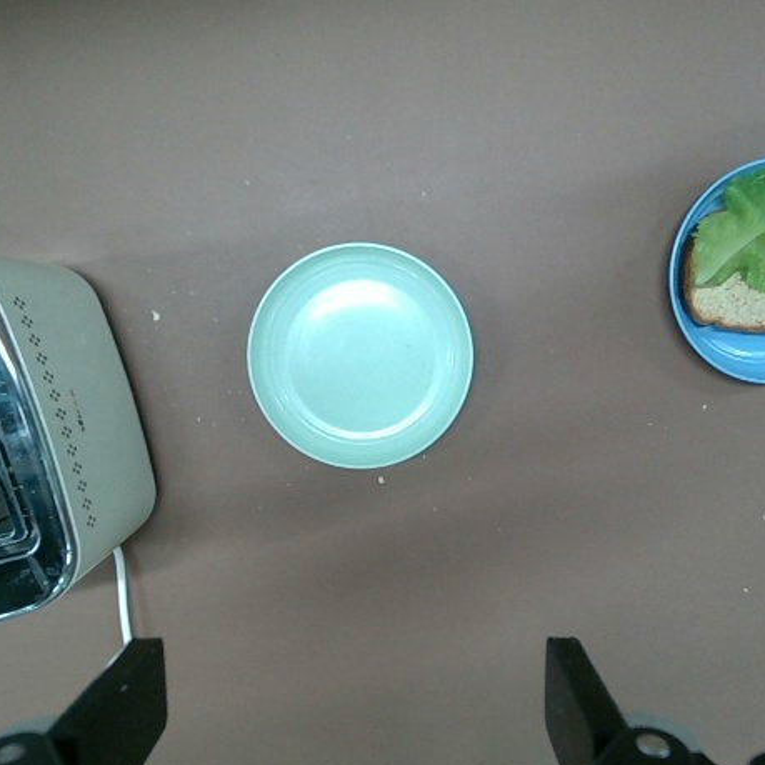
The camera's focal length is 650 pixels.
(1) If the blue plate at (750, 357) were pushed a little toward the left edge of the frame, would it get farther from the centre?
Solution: No.
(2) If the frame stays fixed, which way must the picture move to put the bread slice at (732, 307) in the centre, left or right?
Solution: Left.
